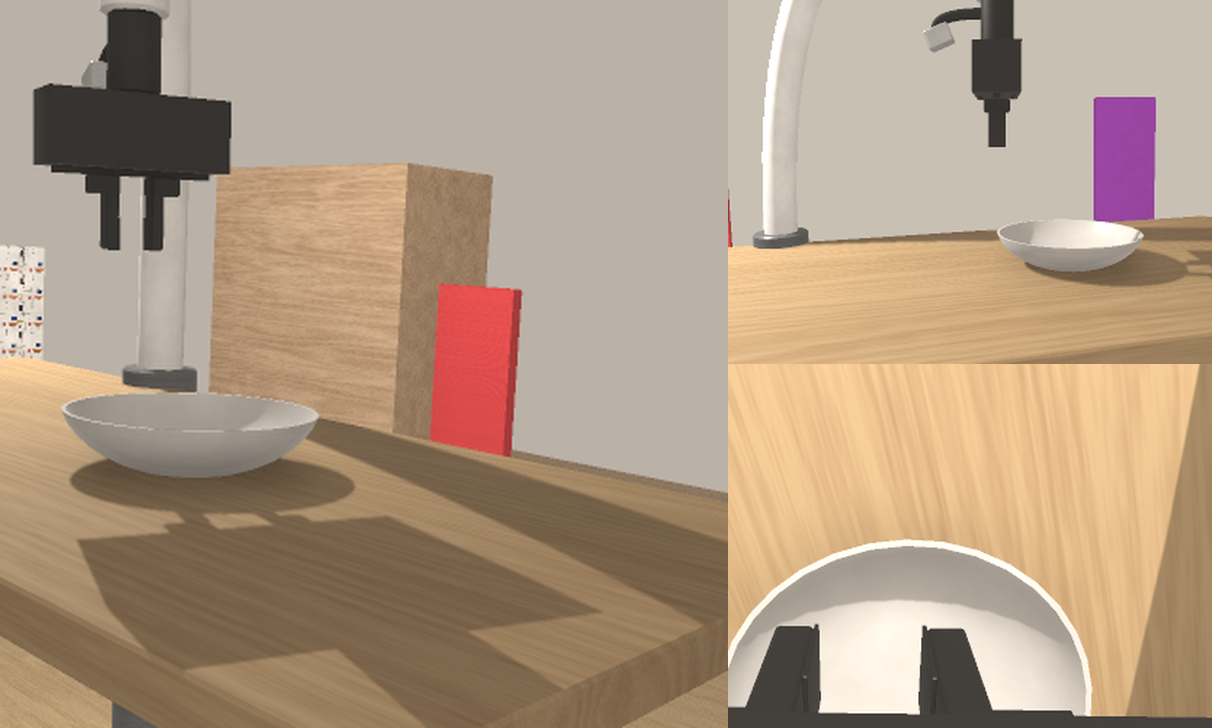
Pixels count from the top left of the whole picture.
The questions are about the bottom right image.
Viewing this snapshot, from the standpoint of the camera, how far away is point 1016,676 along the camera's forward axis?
322 millimetres

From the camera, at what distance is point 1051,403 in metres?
0.296

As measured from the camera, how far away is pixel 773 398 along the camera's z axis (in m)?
0.269

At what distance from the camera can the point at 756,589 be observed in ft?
0.956

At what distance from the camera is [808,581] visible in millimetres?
265

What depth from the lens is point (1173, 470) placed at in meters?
0.318

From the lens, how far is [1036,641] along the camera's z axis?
0.306m

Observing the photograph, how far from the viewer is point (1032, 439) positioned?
299mm

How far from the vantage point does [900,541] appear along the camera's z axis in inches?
10.03
